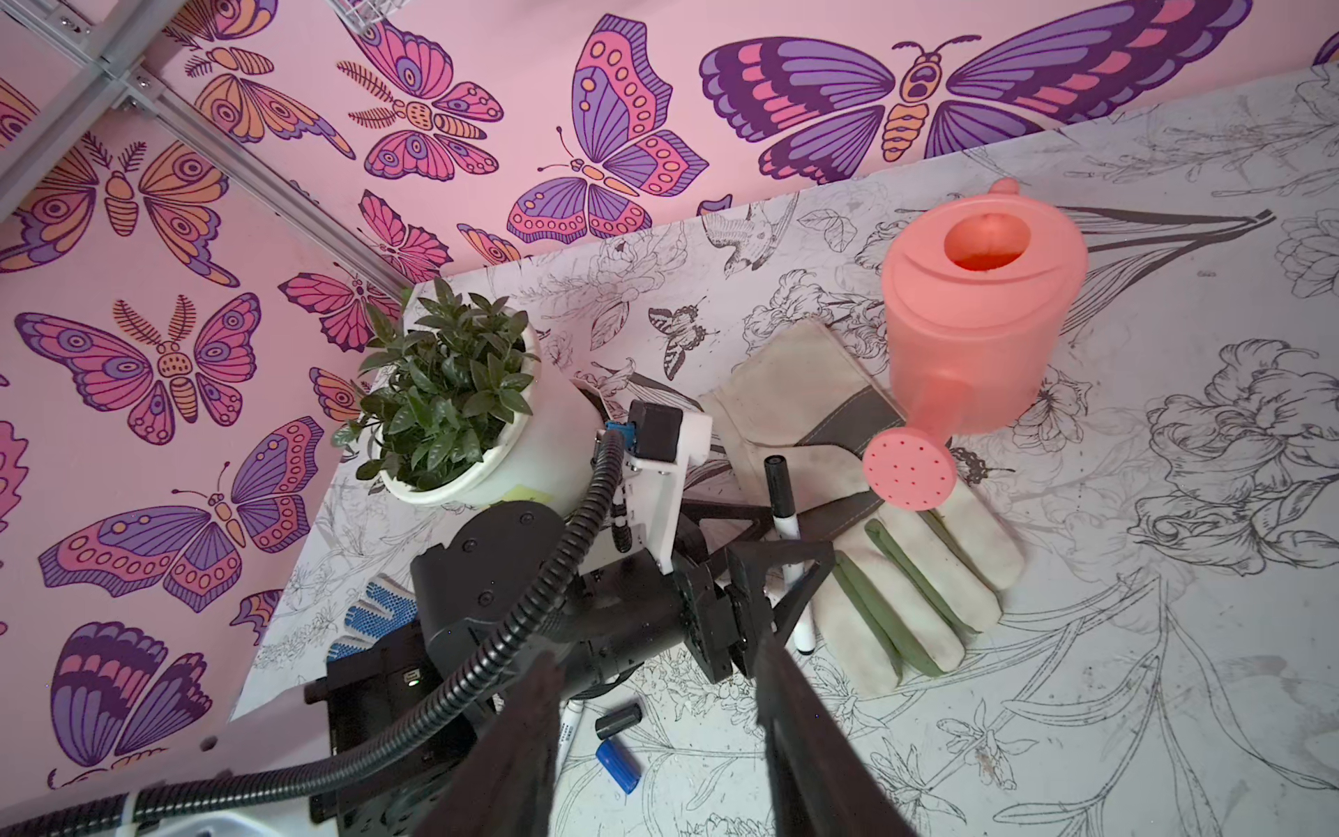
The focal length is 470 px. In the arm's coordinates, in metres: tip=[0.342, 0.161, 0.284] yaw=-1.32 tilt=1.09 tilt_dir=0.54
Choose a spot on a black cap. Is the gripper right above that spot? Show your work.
Black cap: pixel (778, 475)
Spot straight below the gripper: (851, 701)
Gap right in the picture ≈ -0.008 m
Gap up in the picture ≈ 0.115 m
Picture right, in the arm's axes = (cos(yaw), sin(yaw)) = (cos(-1.32), sin(-1.32)) = (0.248, -0.969)
Picture up, in the arm's axes = (-sin(yaw), cos(yaw)) = (0.969, 0.248)
Move = gap right * picture right + gap up * picture up = -0.008 * (0.248, -0.969) + 0.115 * (0.969, 0.248) = (0.109, 0.036) m
Goal = tip + move = (0.342, 0.161) + (0.109, 0.036) = (0.451, 0.197) m
Length of the move = sqrt(0.109^2 + 0.036^2) = 0.115 m
Lined up (within 0.02 m)? 0.115 >= 0.02, so no
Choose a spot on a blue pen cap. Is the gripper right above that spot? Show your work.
Blue pen cap: pixel (611, 754)
Spot straight below the gripper: (851, 701)
Gap right in the picture ≈ -0.171 m
Gap up in the picture ≈ -0.030 m
Picture right, in the arm's axes = (cos(yaw), sin(yaw)) = (cos(-1.32), sin(-1.32)) = (0.248, -0.969)
Picture up, in the arm's axes = (-sin(yaw), cos(yaw)) = (0.969, 0.248)
Move = gap right * picture right + gap up * picture up = -0.171 * (0.248, -0.969) + (-0.030) * (0.969, 0.248) = (-0.071, 0.158) m
Goal = tip + move = (0.342, 0.161) + (-0.071, 0.158) = (0.271, 0.319) m
Length of the move = sqrt((-0.071)^2 + 0.158^2) = 0.173 m
Lined up (within 0.02 m)? 0.173 >= 0.02, so no
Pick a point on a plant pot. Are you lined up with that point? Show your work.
Plant pot: pixel (537, 463)
Spot straight below the gripper: (851, 701)
Gap right in the picture ≈ -0.195 m
Gap up in the picture ≈ 0.156 m
Picture right, in the arm's axes = (cos(yaw), sin(yaw)) = (cos(-1.32), sin(-1.32)) = (0.248, -0.969)
Picture up, in the arm's axes = (-sin(yaw), cos(yaw)) = (0.969, 0.248)
Move = gap right * picture right + gap up * picture up = -0.195 * (0.248, -0.969) + 0.156 * (0.969, 0.248) = (0.103, 0.228) m
Goal = tip + move = (0.342, 0.161) + (0.103, 0.228) = (0.445, 0.389) m
Length of the move = sqrt(0.103^2 + 0.228^2) = 0.250 m
Lined up (within 0.02 m)? 0.250 >= 0.02, so no
